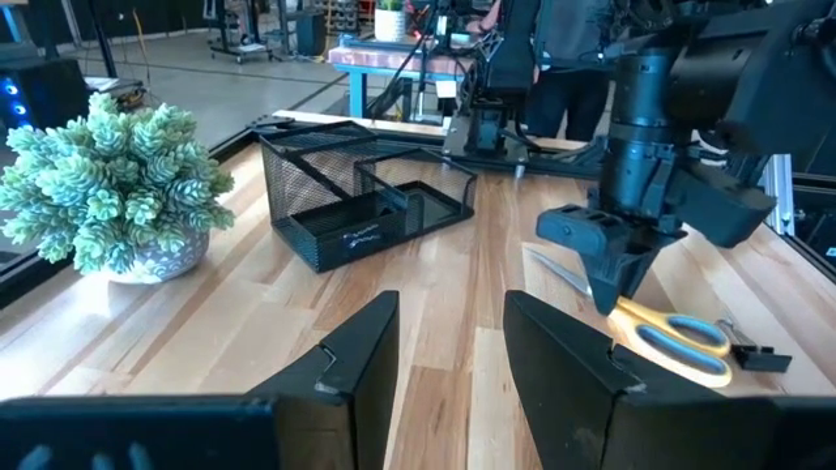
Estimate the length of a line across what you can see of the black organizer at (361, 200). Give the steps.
Physical span ≈ 12.8 cm
Edges: (361, 127), (382, 249)
Apparent span = √((382 − 361)² + (249 − 127)²) = 124 px
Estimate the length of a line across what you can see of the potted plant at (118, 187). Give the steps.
Physical span ≈ 12.5 cm
Edges: (104, 272), (132, 114)
Apparent span = √((132 − 104)² + (272 − 114)²) = 160 px
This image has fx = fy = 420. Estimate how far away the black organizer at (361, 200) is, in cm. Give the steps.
Depth = focal length × physical span / apparent span = 420 × 12.8 / 124 = 43.4 cm
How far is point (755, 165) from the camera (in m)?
0.564
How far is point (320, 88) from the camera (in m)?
3.904
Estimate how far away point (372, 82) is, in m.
1.768
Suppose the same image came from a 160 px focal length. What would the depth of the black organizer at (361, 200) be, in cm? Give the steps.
Depth = focal length × physical span / apparent span = 160 × 12.8 / 124 = 16.5 cm
